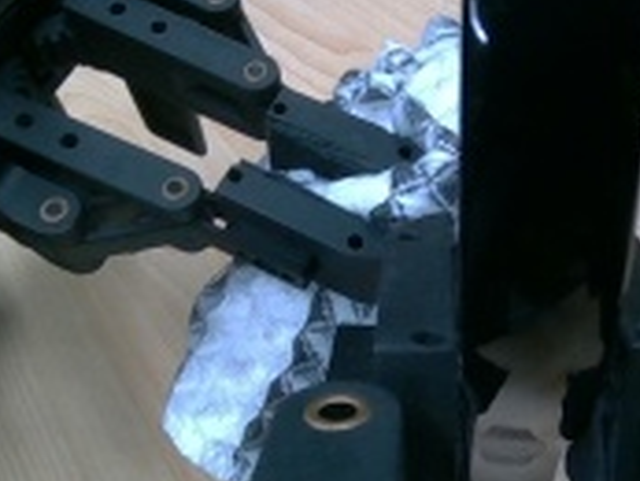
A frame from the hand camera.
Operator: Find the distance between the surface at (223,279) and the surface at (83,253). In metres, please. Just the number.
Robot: 0.032
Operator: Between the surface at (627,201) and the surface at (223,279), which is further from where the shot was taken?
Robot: surface at (223,279)
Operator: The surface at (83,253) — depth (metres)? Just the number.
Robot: 0.168
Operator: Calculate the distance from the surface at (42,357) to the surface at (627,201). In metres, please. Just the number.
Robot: 0.294
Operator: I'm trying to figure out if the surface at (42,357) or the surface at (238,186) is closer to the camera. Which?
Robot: surface at (238,186)
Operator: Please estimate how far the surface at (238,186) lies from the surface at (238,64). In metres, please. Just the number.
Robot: 0.029
